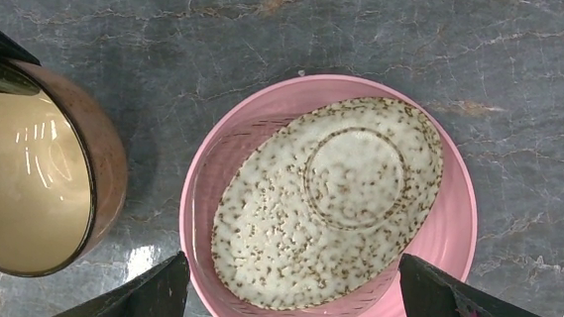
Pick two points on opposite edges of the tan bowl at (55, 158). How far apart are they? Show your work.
Real size ≈ 11.6 cm
Opposite edges: (55, 74), (55, 271)
Size in the image = 271 − 74 = 197 px
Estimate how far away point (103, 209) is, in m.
0.219
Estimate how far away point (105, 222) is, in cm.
22.9
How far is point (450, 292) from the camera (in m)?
0.102
